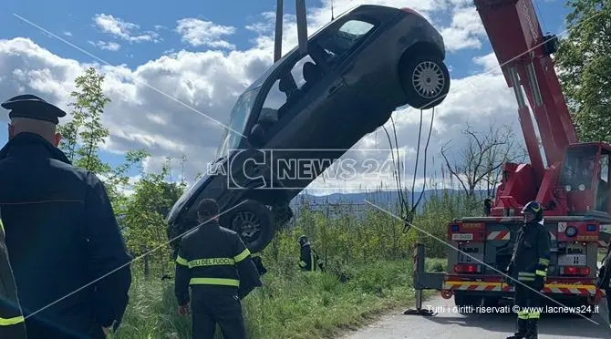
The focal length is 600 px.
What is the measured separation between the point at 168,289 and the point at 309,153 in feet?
8.12

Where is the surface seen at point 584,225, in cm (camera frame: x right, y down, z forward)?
(389, 78, 832)

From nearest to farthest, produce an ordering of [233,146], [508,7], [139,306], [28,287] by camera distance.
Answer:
[28,287]
[139,306]
[233,146]
[508,7]

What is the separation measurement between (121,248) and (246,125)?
15.8 ft

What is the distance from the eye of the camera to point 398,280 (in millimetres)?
12422

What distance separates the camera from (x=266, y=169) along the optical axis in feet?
25.4

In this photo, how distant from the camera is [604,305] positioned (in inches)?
400

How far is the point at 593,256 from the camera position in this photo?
8.30 metres

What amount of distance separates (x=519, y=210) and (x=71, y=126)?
692cm

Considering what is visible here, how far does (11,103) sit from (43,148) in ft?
0.99

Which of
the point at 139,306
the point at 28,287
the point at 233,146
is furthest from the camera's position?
the point at 233,146

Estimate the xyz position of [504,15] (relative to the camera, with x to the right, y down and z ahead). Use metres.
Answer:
(3.21, -2.48, 9.60)

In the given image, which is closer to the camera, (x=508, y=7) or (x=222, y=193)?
(x=222, y=193)

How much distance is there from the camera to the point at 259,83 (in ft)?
26.0

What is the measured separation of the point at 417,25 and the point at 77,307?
235 inches

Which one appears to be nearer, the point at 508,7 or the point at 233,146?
the point at 233,146

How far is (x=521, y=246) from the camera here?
7.16m

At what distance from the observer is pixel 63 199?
2906 mm

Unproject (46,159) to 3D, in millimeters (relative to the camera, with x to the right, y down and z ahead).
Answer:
(-1275, -47, 2939)

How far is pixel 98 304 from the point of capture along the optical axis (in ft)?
9.93

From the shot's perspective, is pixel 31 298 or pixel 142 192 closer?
pixel 31 298

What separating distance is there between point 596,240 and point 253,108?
504 cm

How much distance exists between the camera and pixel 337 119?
7727 millimetres
